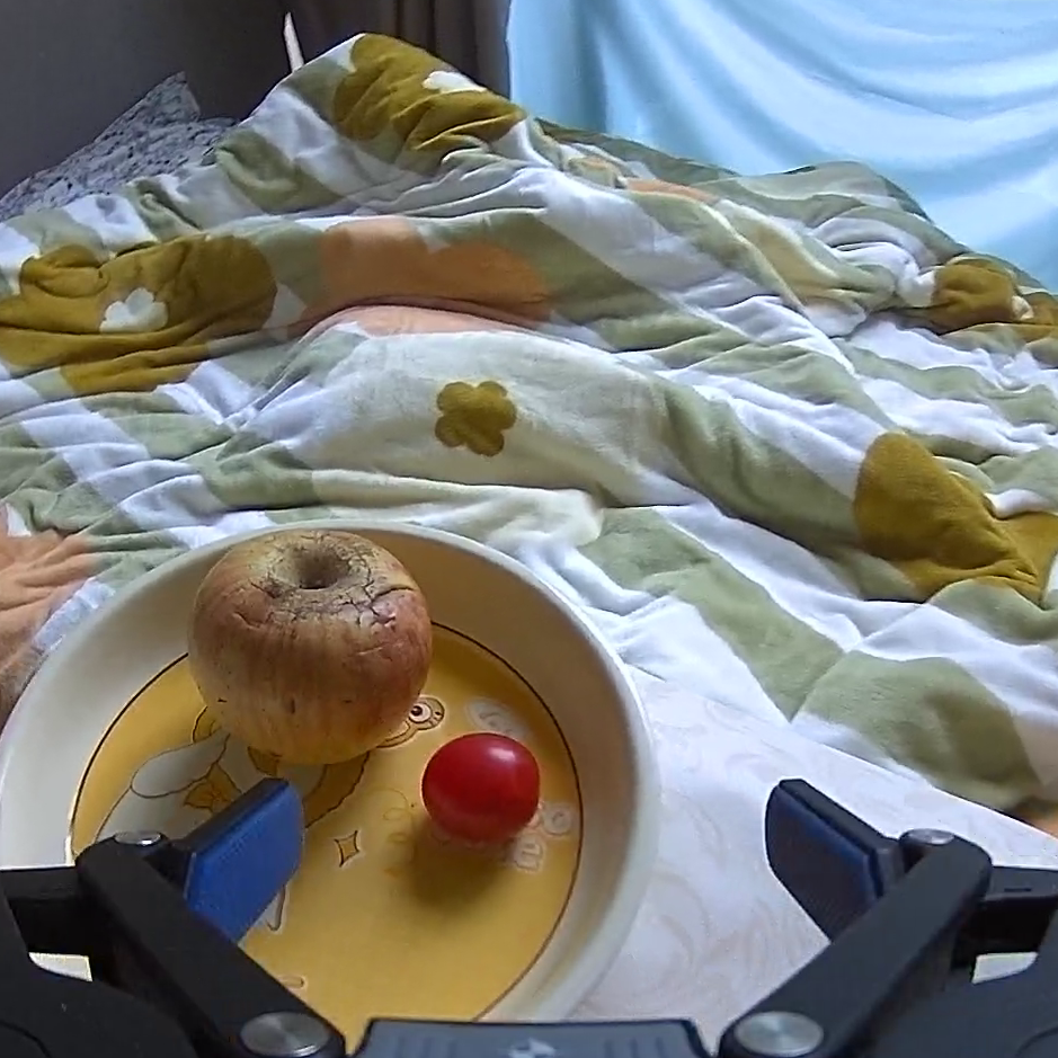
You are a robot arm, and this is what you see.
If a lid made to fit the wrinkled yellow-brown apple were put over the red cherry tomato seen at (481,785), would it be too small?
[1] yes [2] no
[2]
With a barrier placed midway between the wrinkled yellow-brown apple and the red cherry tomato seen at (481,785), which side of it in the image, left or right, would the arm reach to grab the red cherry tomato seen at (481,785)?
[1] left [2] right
[2]
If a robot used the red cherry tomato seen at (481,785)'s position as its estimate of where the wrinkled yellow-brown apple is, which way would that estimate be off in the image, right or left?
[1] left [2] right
[2]
